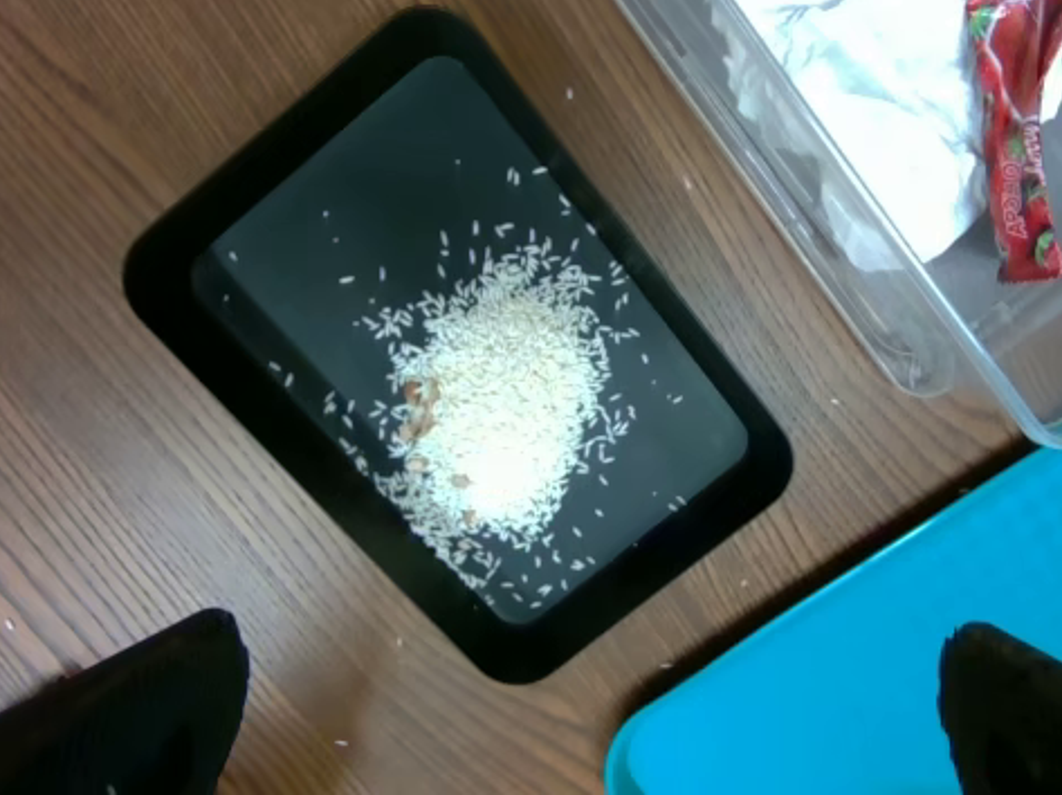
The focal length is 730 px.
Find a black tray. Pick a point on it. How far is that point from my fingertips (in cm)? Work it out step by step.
Where the fingertips would meet: pixel (592, 652), depth: about 9.5 cm
Black tray: pixel (349, 212), depth: about 34.4 cm
Ahead = object depth - fingertip depth = 34.4 - 9.5 = 24.9 cm
Right of the fingertips: about -11.8 cm
Down from the fingertips: about -12.0 cm
Straight-line distance = sqrt(ahead^2 + right^2 + down^2) = sqrt(24.9^2 + (-11.8)^2 + (-12.0)^2) = 30.1 cm
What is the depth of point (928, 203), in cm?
33.8
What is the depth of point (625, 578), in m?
0.39
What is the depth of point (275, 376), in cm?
35.8
